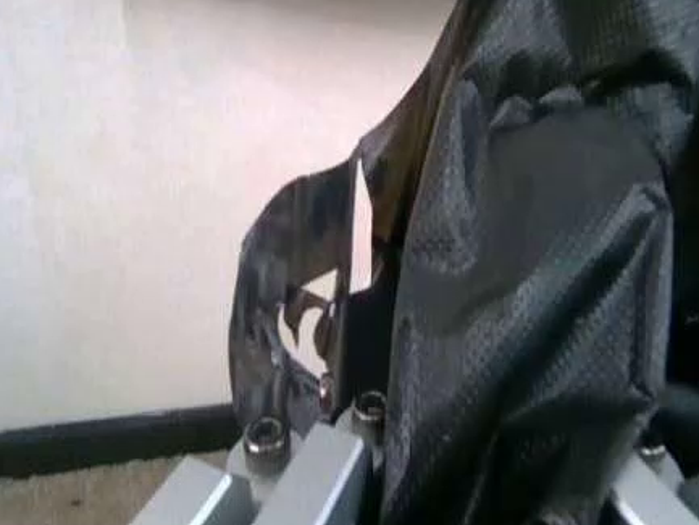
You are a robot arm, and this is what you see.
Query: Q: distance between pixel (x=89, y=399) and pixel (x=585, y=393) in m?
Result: 0.546 meters
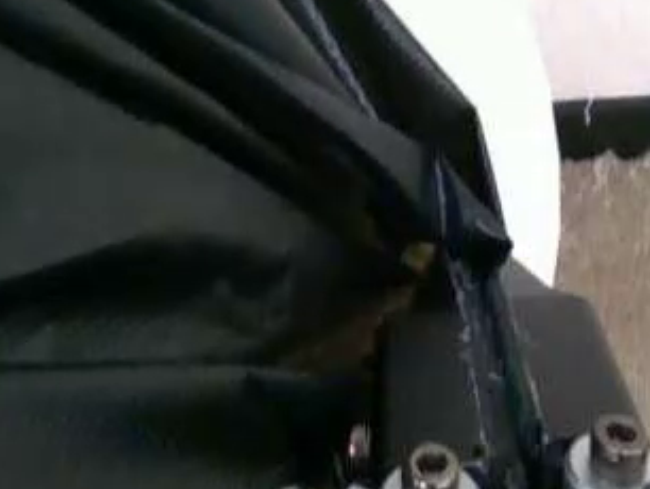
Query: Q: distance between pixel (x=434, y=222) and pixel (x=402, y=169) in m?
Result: 0.010 meters
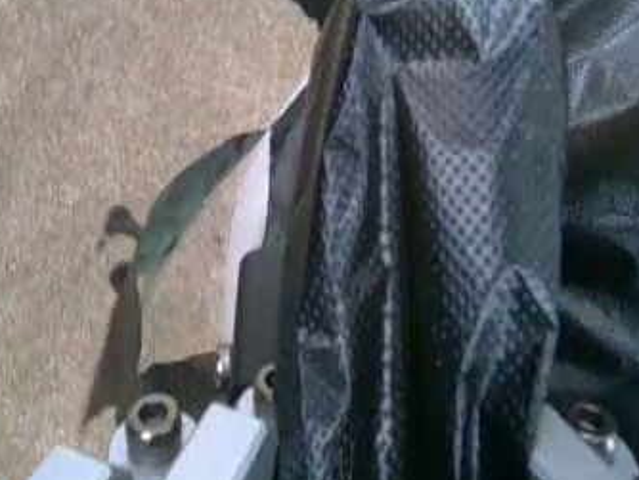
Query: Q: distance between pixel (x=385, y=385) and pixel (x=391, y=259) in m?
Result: 0.012 meters
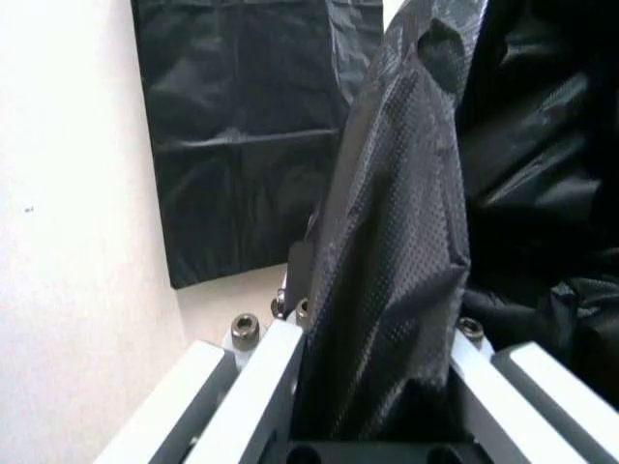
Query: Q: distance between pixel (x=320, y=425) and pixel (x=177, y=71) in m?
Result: 0.341 meters
